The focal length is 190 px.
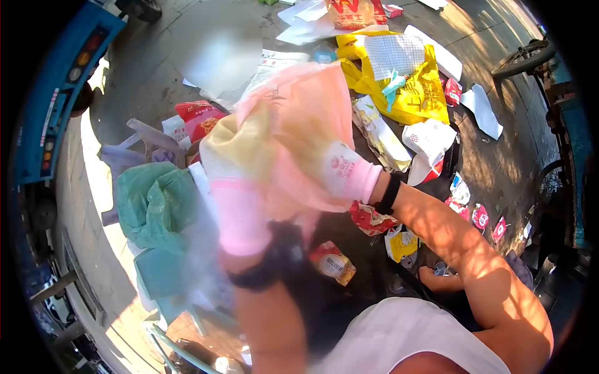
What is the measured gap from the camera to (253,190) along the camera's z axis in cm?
17.0

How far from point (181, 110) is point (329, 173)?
18.64 inches

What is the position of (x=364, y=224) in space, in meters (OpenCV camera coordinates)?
(0.184, 0.081, 0.580)

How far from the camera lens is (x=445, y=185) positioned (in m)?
0.572

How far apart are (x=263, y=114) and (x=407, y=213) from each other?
10.18 inches

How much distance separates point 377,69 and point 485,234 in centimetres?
83.2

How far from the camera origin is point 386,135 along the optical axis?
20.38 inches

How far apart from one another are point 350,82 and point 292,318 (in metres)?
0.612

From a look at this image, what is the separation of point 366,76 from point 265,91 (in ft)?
1.415

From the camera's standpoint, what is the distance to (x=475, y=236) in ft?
0.748

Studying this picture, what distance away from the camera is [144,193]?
35.7 centimetres

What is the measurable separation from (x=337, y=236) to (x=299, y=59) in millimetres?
606

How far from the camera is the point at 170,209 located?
408mm

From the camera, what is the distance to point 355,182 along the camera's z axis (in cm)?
29.7

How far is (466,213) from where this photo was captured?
1.817ft

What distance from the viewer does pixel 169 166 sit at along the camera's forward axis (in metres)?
0.427

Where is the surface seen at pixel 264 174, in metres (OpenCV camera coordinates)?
(-0.040, -0.023, 0.178)

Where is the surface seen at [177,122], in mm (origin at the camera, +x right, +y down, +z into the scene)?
(-498, -295, 575)
